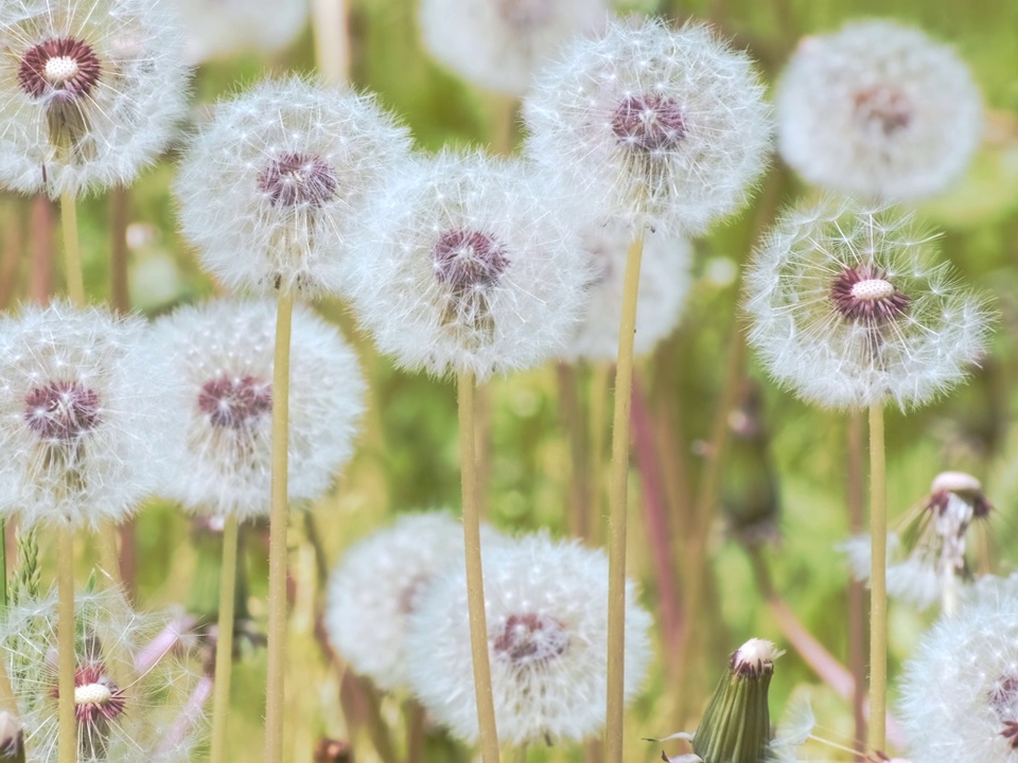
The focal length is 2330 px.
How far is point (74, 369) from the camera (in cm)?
42.4
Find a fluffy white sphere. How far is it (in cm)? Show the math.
Location: (466, 266)
Endpoints: (349, 233), (582, 299)
Size in pixels = √((582 − 349)² + (299 − 233)²) = 242 px
Real size ≈ 4.5 cm
Distance = focal length × real size ÷ size in pixels = 2330 × 4.5 ÷ 242 = 43.3 cm
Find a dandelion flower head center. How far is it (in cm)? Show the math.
Location: (867, 296)
Endpoints: (830, 284), (906, 308)
Size in pixels = √((906 − 830)² + (308 − 284)²) = 80 px
Real size ≈ 1.4 cm
Distance = focal length × real size ÷ size in pixels = 2330 × 1.4 ÷ 80 = 40.8 cm
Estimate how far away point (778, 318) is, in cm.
43.5
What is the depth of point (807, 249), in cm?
43.6
